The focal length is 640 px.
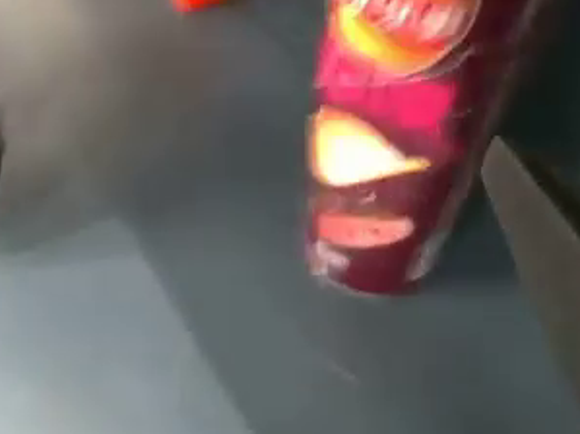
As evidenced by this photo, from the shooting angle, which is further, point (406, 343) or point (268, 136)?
point (268, 136)

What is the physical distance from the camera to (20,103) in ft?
1.269

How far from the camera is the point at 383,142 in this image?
24.0 cm

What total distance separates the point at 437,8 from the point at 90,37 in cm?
31.1

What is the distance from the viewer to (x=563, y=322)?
104mm

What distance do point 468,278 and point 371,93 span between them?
0.143 meters

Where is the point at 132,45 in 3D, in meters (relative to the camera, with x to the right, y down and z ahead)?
(-0.109, -0.119, 0.427)

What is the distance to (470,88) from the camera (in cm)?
21.2

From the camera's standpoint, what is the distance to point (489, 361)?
311 millimetres

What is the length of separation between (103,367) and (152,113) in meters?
0.165

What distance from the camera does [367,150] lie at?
24.8 centimetres

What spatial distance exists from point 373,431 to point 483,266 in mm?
104

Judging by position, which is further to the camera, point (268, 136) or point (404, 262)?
point (268, 136)

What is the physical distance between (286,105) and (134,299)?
0.517 feet

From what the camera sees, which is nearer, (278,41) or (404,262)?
(404,262)

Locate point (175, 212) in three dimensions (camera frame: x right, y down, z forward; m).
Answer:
(-0.063, -0.003, 0.345)

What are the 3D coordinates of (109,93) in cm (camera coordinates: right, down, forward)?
(-11.6, -8.0, 39.7)

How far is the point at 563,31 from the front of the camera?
25.2 centimetres

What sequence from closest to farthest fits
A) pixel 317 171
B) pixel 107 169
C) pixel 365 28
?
1. pixel 365 28
2. pixel 317 171
3. pixel 107 169

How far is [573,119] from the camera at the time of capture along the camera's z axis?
26.9 cm

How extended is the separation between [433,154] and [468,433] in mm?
129

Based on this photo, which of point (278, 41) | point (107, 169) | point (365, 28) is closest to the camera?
point (365, 28)

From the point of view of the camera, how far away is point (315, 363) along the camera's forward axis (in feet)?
0.993
